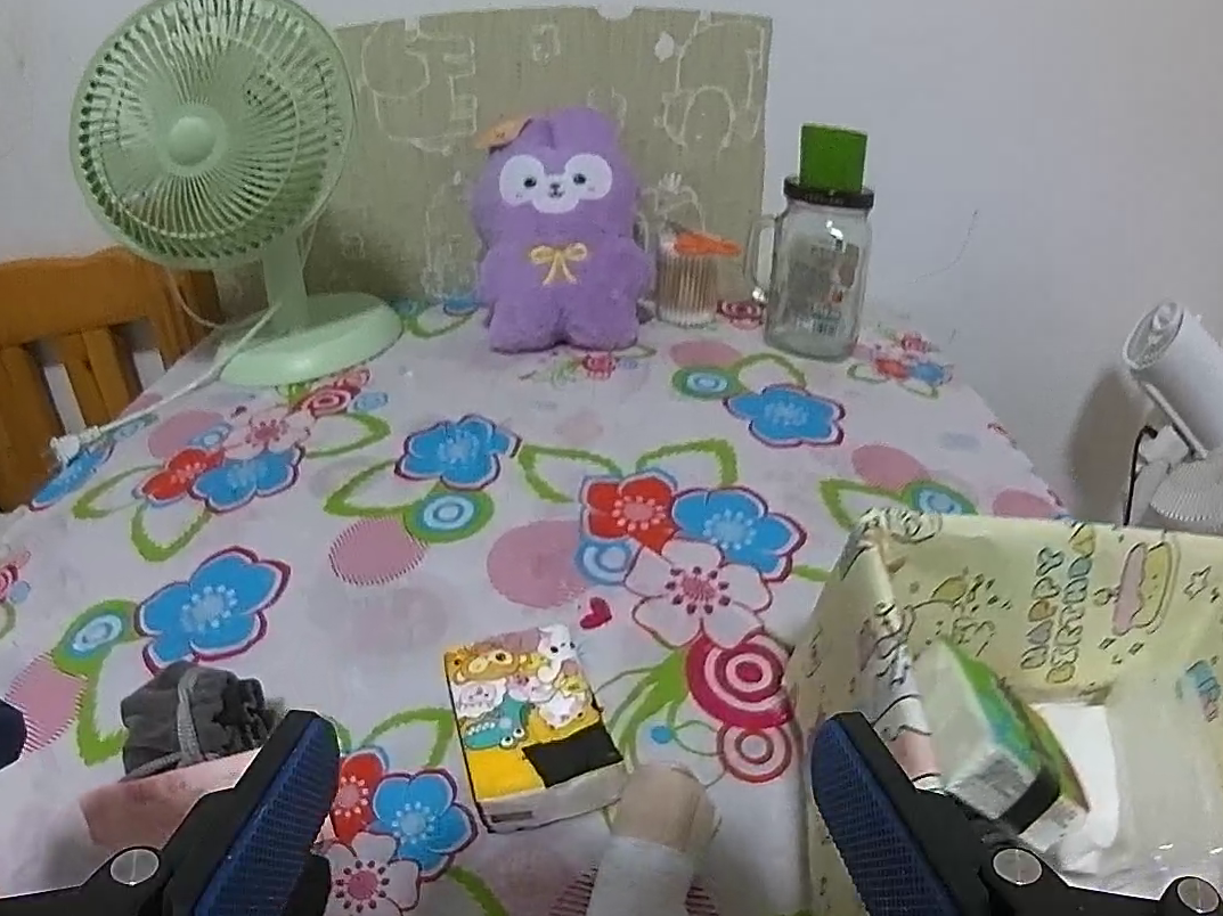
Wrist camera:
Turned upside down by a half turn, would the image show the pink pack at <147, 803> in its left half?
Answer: no
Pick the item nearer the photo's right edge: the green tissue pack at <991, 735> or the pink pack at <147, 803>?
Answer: the green tissue pack
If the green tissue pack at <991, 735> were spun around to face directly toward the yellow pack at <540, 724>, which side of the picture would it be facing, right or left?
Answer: left
